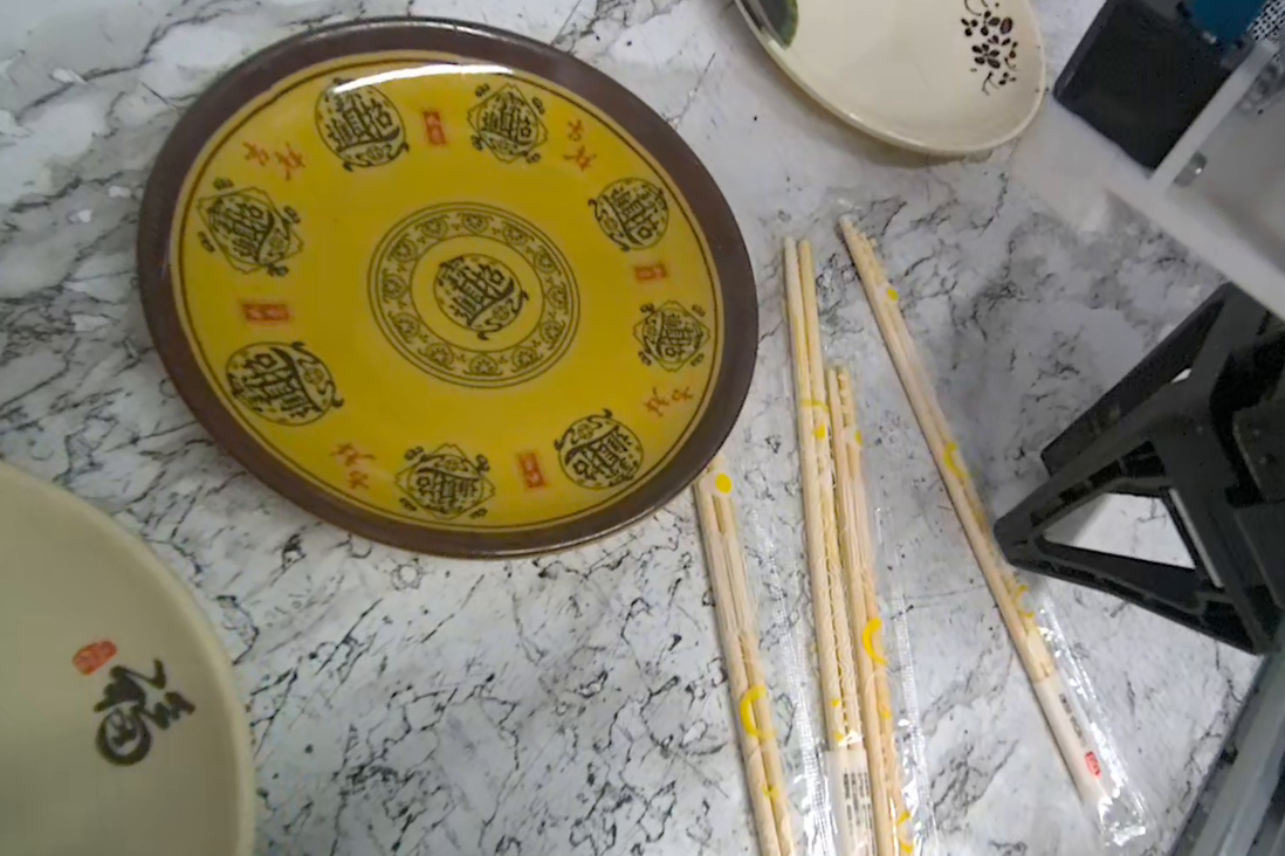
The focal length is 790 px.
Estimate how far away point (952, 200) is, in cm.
30.3
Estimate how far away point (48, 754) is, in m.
0.15
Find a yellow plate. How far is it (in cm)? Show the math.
Position in the image: (449, 297)
Opposite edges: (143, 287), (754, 287)
Size in the image = 754 - 143 = 611 px
Actual size ≈ 14.6 cm
Distance = focal length * actual size / size in the image = 790 * 14.6 / 611 = 18.9 cm
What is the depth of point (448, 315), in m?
0.20
